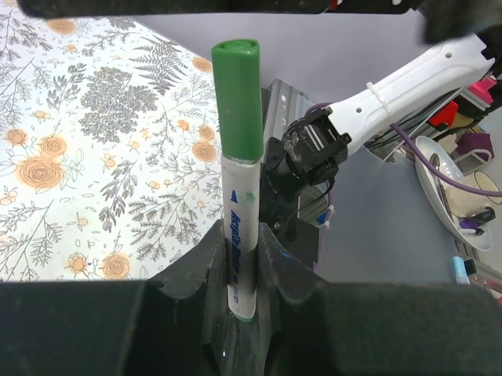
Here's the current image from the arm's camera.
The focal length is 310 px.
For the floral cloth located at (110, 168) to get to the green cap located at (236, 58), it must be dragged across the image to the right.
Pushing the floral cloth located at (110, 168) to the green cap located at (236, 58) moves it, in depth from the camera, closer
